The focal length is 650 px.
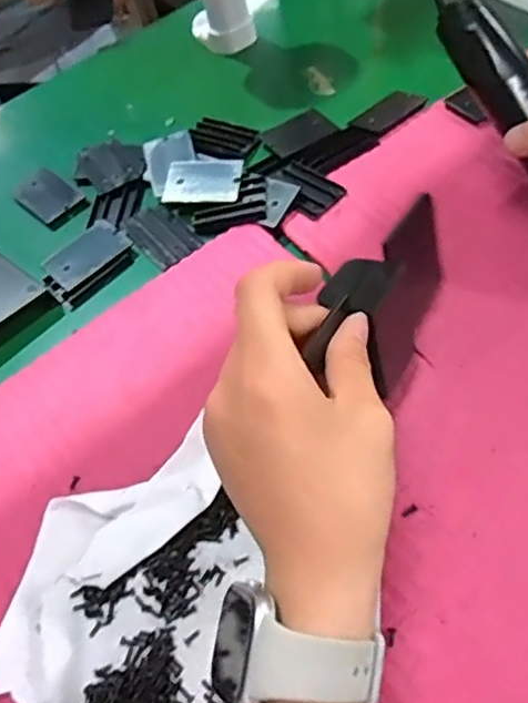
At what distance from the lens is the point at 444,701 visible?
11.20 inches

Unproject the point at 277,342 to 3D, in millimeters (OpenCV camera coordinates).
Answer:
(6, -4, 246)

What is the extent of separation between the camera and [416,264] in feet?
1.319

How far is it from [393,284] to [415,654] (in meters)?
0.204

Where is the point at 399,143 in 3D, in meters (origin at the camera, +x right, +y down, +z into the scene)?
(0.101, -0.154, 0.472)

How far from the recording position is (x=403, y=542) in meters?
0.321

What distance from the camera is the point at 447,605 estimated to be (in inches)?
12.01

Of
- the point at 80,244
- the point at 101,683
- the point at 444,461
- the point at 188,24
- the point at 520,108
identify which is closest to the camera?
the point at 101,683

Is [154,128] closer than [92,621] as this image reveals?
No

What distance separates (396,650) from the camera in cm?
29.7

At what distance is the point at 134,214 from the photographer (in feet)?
1.563

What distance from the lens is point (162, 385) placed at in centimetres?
39.8

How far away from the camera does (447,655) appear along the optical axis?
294 millimetres

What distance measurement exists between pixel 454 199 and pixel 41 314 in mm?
285

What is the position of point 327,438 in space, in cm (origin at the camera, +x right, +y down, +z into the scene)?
(2.4, 3.2, 24.3)

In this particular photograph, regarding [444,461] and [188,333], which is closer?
[444,461]

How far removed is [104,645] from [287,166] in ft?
1.079

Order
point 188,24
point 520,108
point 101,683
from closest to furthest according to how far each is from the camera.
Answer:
point 101,683 < point 520,108 < point 188,24

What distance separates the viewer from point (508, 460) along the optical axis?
33.6cm

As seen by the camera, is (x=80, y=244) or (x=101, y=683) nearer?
(x=101, y=683)

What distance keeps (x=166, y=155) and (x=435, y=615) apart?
0.366 metres

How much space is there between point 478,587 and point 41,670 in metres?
0.205

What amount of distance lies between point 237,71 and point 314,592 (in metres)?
0.474
